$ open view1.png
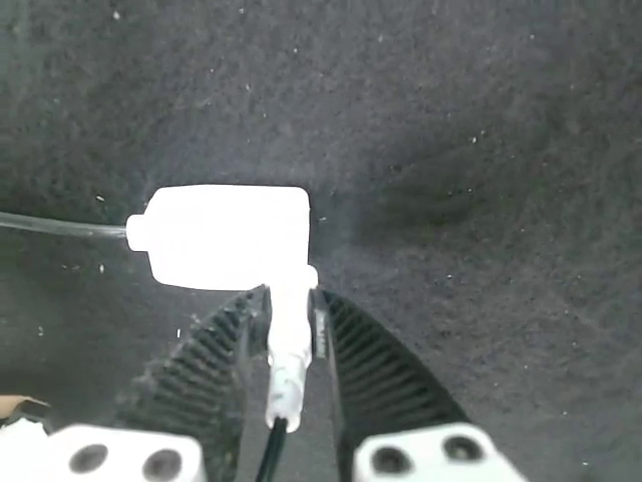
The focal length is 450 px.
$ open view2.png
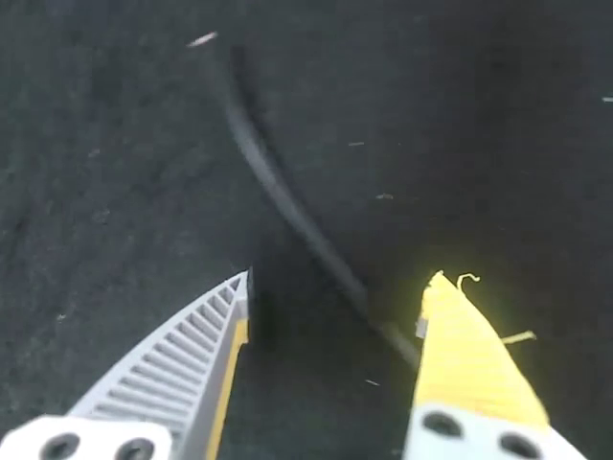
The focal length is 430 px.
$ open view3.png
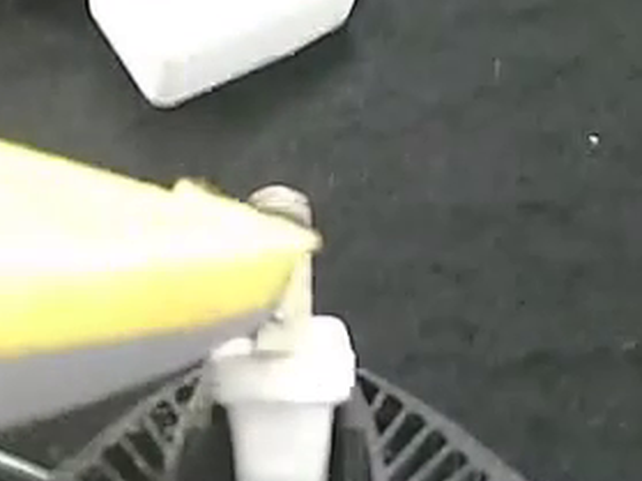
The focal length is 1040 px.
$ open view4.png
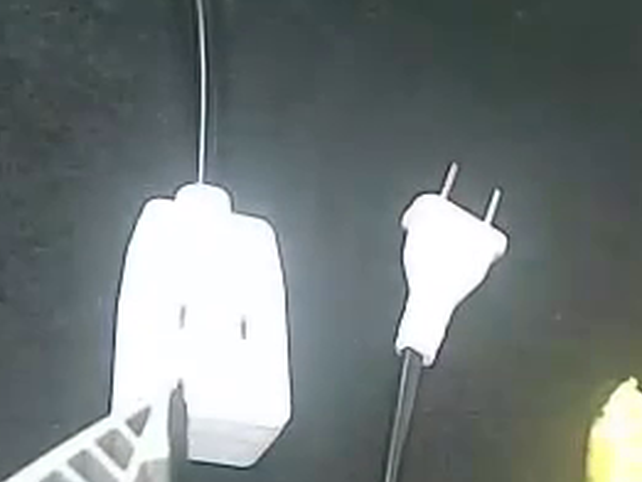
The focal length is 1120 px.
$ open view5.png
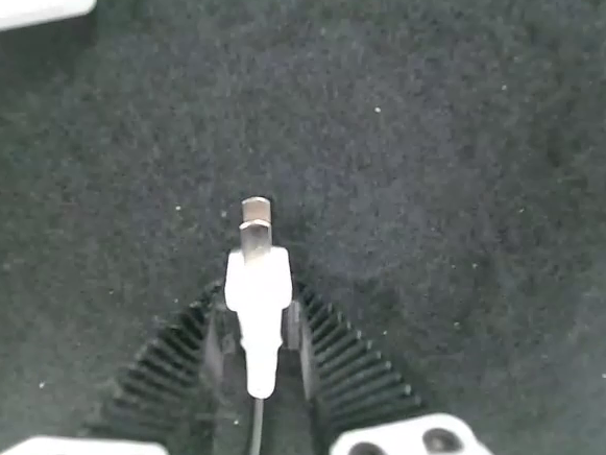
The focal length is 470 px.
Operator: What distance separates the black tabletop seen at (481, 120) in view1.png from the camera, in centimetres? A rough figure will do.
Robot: 13
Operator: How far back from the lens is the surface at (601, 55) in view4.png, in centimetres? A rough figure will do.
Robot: 35
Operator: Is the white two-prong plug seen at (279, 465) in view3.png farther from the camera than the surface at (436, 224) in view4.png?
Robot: No.
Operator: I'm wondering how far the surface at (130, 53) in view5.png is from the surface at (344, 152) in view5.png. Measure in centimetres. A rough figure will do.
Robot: 5
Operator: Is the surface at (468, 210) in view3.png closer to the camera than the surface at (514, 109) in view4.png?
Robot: Yes.
